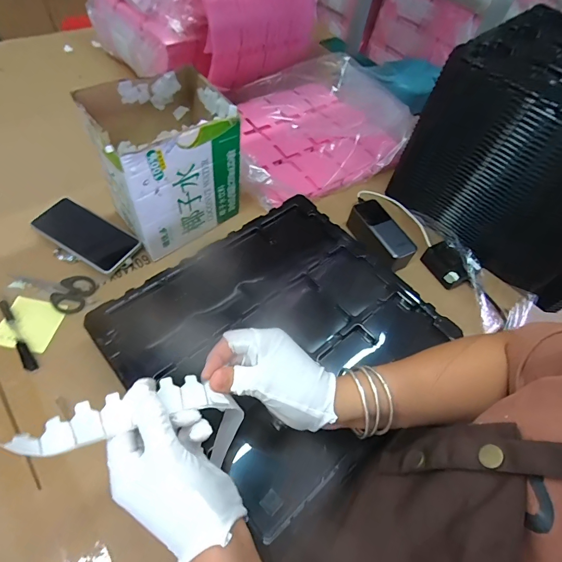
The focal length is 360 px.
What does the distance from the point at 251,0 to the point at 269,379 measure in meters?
0.774

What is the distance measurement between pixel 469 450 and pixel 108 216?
59.4 cm

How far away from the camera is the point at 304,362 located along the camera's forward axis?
0.324 meters

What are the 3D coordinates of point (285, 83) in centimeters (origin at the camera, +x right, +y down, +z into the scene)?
(1.2, -46.3, 85.0)

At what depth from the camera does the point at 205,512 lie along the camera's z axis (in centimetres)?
24.2

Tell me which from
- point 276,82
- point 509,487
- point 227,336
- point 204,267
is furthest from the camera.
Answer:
point 276,82

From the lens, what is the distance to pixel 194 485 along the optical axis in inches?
9.67

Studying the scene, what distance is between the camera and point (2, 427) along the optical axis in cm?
43.7

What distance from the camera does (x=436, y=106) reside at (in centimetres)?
56.9

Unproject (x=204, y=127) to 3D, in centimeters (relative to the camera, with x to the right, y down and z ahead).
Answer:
(-10.2, -20.5, 48.4)

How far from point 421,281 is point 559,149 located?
0.272 metres

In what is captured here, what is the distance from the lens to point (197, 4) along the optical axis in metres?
0.684

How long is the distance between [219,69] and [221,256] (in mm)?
460

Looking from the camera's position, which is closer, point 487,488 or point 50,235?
point 487,488

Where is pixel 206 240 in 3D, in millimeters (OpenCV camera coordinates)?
(-142, -77, 694)

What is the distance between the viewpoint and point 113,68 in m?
0.875

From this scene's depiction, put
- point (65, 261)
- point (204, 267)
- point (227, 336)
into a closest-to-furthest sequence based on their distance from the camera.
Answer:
1. point (227, 336)
2. point (204, 267)
3. point (65, 261)

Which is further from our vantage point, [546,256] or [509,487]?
[546,256]

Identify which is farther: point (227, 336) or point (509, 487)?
point (227, 336)

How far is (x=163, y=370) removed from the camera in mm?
429

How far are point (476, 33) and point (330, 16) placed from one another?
806 millimetres

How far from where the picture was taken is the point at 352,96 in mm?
854

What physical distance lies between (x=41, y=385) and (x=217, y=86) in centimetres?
65.0
